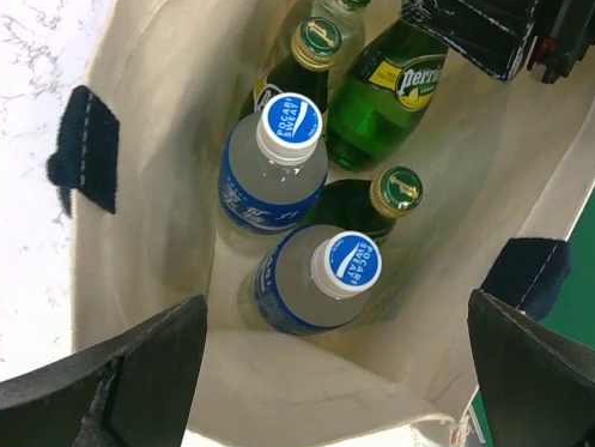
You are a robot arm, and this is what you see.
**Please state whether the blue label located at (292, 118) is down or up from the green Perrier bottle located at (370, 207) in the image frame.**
up

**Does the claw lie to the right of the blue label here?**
yes

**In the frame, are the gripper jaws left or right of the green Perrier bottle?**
left

